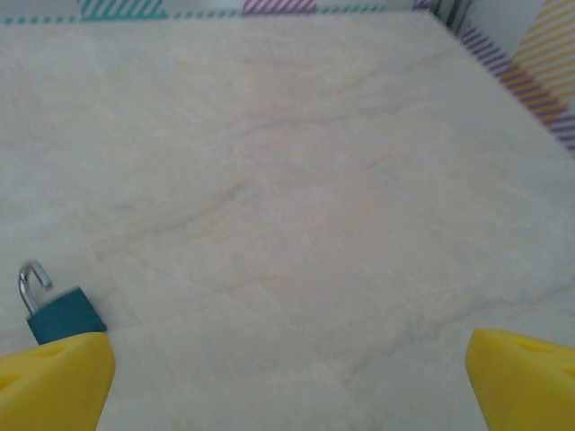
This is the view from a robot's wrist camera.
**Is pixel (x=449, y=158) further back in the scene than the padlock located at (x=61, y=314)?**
Yes.

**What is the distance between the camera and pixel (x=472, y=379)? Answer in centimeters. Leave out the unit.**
9.3

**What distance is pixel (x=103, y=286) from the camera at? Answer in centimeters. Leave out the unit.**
17.6

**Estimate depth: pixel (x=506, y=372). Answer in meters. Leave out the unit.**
0.078

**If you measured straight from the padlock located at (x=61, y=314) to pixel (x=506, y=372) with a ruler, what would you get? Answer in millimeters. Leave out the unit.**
167

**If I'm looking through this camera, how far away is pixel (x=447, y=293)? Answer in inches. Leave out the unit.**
7.2

